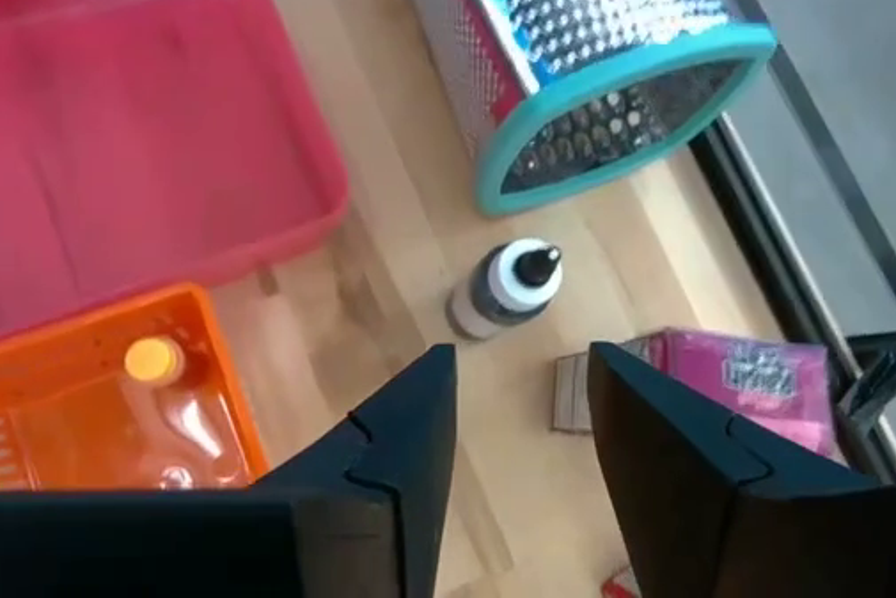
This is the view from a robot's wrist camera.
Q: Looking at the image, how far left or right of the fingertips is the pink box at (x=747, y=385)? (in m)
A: It comes to 0.087 m to the right.
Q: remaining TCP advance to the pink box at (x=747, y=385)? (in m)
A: I'd say 0.086 m.
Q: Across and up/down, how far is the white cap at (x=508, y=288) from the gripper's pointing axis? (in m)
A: Go 0.001 m to the right and 0.030 m down.
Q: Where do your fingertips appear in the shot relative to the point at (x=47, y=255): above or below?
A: The fingertips appear below the point at (x=47, y=255) in the shot.
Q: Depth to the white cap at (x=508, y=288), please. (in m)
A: About 0.229 m.
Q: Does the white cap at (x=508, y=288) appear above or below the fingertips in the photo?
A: The white cap at (x=508, y=288) appears above the fingertips in the photo.
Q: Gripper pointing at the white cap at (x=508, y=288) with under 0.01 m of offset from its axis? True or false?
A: false
